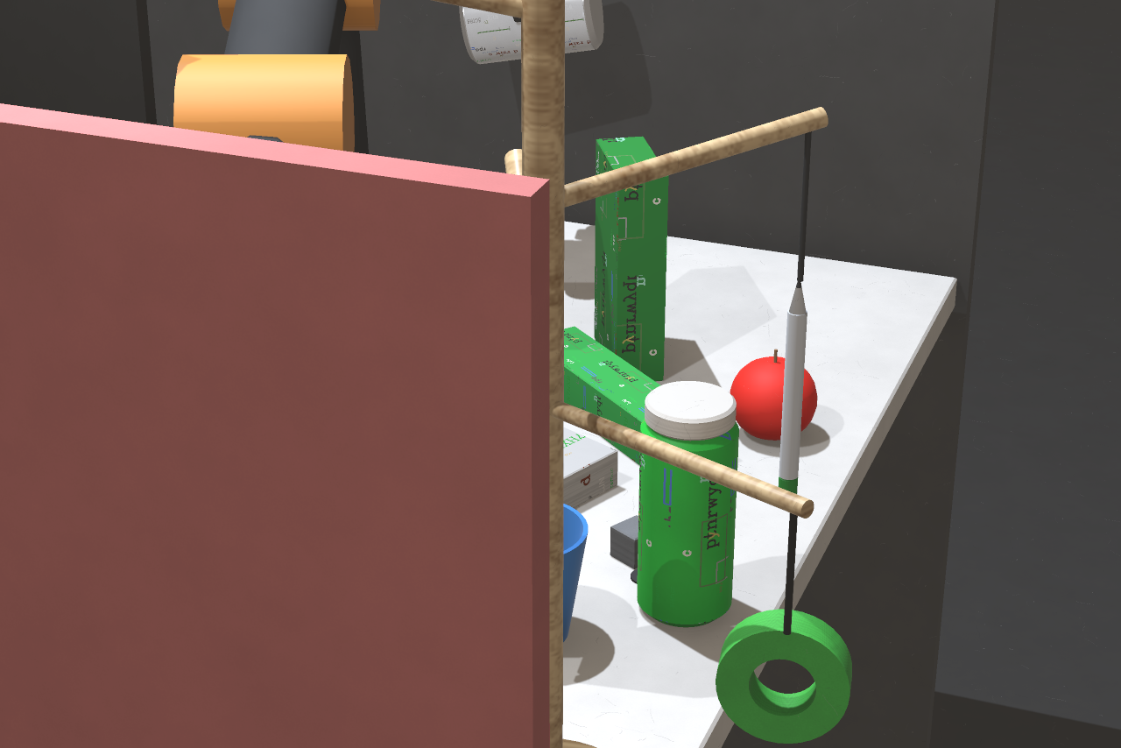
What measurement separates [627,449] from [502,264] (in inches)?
29.99

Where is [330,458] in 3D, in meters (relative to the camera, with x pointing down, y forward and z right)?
(0.035, 0.902, -0.096)

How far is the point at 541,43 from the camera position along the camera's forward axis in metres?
1.002

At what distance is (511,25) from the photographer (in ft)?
5.870

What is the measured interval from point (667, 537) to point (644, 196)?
367 millimetres

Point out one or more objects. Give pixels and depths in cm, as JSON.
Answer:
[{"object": "box", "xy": [631, 260], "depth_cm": 165.1}, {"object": "pen", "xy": [793, 391], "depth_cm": 115.4}]

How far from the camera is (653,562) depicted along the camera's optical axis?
136.3cm

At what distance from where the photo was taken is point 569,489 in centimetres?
150.8

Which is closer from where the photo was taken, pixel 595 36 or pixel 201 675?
pixel 201 675

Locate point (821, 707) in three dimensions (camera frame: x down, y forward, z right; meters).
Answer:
(0.158, 1.021, 0.124)

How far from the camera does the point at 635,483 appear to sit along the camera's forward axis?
1551 millimetres

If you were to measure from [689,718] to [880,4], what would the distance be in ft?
2.498

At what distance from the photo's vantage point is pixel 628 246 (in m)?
1.645

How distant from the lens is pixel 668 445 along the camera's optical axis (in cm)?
103.1

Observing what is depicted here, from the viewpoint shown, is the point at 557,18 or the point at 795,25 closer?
the point at 557,18

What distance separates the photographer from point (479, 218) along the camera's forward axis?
828mm

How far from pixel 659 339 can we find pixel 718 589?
1.166 feet

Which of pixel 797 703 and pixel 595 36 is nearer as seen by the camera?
pixel 797 703
